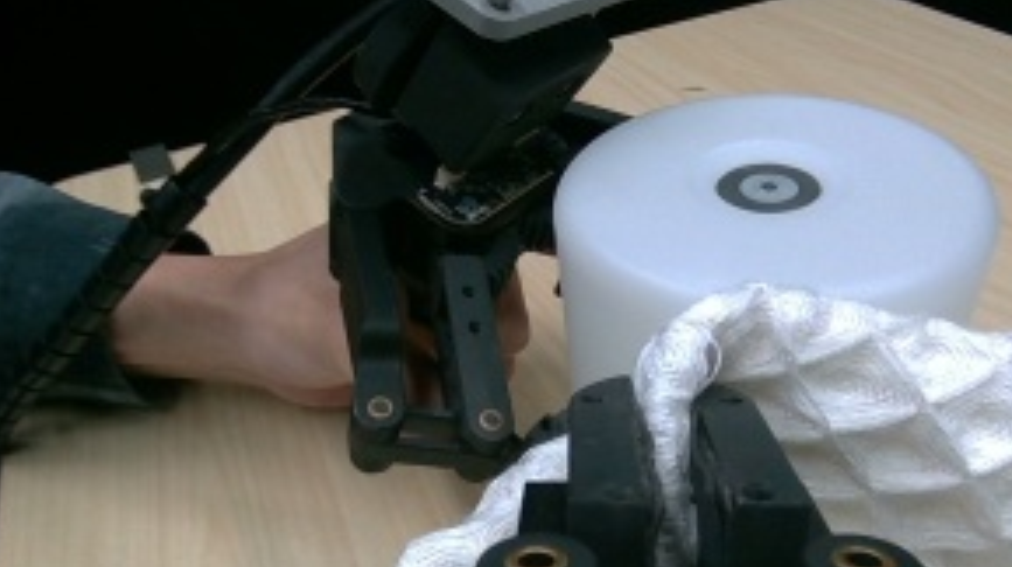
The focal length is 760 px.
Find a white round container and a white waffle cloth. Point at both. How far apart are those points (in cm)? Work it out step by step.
White round container: at (775, 218), depth ≈ 13.7 cm
White waffle cloth: at (968, 446), depth ≈ 9.9 cm
Difference in the image plane ≈ 4.1 cm
Depth difference = 13.7 − 9.9 = 3.8 cm
Straight-line distance = √(difference in the image plane² + depth difference²) = √(4.1² + 3.8²) = 5.6 cm
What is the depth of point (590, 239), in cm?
13.7
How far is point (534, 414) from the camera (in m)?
0.28
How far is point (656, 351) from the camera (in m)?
0.10
